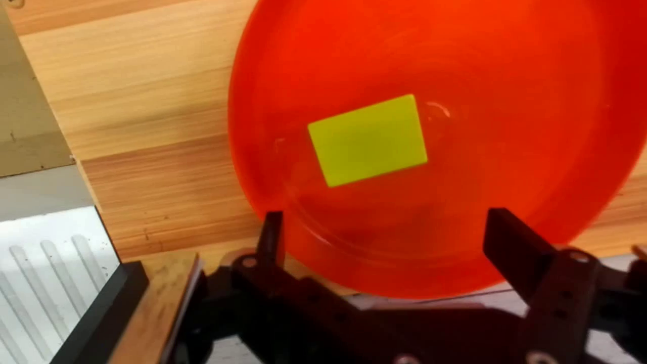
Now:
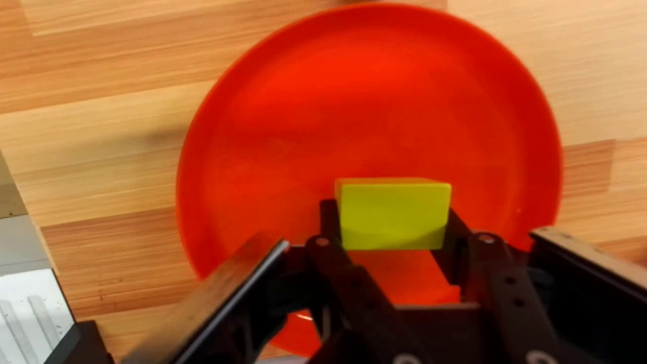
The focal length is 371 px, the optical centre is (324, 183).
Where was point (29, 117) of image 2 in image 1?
[65, 35]
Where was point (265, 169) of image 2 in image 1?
[319, 90]
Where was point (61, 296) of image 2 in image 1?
[106, 235]
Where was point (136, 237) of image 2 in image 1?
[182, 170]
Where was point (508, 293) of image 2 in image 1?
on the gripper
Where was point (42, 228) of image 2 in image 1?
[83, 162]
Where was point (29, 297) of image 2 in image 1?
[73, 237]
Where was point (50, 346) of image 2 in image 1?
[97, 288]
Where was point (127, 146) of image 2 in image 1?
[170, 67]
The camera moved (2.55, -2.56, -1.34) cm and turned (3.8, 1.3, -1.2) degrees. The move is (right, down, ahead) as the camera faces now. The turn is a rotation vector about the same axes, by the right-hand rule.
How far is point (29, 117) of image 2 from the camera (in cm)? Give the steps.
Same point in image 1: (65, 35)
Lens distortion: small
Without the rotation = (65, 35) rotated by (-3.8, -1.3, 1.2) degrees = (62, 55)
Shift in y = 55 − 117 = -62 px
Pixels from centre = 55 − 183 = -128 px
Depth = (focal length × move down − pixels from centre × move ahead) / shift = (371 × (-2.56) − (-128) × (-1.34)) / (-62) = (-949.76 − 171.52) / (-62) = -1121.28 / (-62) = 18.1 cm
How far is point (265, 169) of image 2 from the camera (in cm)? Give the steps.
Same point in image 1: (319, 90)
Lens distortion: small
Without the rotation = (319, 90) rotated by (-3.8, -1.3, 1.2) degrees = (312, 116)
Shift in y = 116 − 169 = -53 px
Pixels from centre = 116 − 183 = -67 px
Depth = (focal length × move down − pixels from centre × move ahead) / shift = (371 × (-2.56) − (-67) × (-1.34)) / (-53) = (-949.76 − 89.78) / (-53) = -1039.54 / (-53) = 19.6 cm
